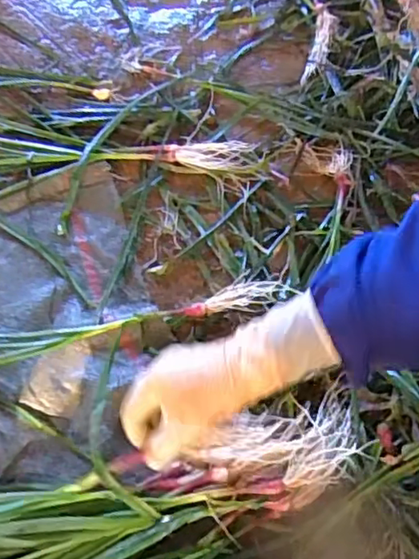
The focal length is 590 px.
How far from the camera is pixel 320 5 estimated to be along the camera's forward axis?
2.541 ft

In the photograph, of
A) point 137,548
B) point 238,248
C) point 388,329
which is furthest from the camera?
point 238,248

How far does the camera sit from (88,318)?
0.622m

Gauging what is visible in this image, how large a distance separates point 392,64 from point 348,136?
0.371 ft

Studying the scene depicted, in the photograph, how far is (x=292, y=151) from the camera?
687 millimetres

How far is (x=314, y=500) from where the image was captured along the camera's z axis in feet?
1.757

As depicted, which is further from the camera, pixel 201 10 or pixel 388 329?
pixel 201 10

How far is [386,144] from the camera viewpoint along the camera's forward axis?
68.4 centimetres

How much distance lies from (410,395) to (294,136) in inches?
13.14

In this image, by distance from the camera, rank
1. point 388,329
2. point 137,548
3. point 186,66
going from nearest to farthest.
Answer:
point 388,329
point 137,548
point 186,66

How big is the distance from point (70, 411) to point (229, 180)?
1.007 feet

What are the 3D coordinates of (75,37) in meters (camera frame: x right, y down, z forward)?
(-0.183, -0.334, 0.796)

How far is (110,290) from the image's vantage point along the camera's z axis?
25.39 inches

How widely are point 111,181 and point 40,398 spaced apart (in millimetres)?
252

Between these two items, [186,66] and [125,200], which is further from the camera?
[186,66]

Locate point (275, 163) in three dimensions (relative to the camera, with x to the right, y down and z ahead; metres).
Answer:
(0.079, -0.139, 0.687)

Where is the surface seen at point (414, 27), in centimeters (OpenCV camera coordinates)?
(25.3, -31.2, 69.9)

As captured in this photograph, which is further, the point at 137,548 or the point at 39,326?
the point at 39,326

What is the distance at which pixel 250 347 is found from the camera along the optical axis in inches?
17.55

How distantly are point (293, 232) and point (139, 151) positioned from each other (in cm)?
21.0

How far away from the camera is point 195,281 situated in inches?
25.67

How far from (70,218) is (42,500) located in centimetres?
29.3

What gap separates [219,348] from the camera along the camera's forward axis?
466 millimetres
